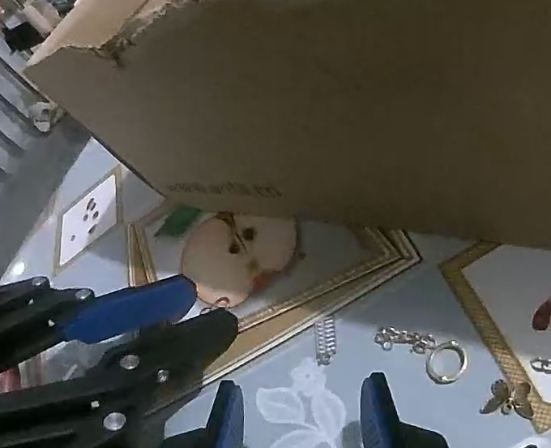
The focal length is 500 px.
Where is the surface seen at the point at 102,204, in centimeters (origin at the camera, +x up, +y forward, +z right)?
(1.5, 33.4, -12.1)

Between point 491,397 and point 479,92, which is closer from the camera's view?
point 479,92

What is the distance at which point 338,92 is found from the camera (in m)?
0.126

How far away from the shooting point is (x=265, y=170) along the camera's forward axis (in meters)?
0.187

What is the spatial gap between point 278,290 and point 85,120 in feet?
0.391

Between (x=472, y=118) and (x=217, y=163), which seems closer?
(x=472, y=118)

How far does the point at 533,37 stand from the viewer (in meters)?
0.081

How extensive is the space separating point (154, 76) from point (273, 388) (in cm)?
11.6

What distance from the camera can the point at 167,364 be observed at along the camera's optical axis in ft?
0.552

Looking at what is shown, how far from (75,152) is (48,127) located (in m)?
0.551

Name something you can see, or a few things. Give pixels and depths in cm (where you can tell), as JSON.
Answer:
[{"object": "chain", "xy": [446, 362]}, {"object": "box", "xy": [547, 94], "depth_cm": 9.2}]

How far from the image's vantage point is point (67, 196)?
379 millimetres

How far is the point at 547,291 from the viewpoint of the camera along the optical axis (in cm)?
13.7

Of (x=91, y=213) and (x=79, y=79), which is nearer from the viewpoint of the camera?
(x=79, y=79)

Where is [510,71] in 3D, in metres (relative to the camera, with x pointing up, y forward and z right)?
(0.033, 0.092, 0.048)

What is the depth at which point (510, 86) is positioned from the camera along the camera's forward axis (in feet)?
0.314

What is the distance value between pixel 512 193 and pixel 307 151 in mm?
66

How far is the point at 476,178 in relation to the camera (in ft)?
0.430
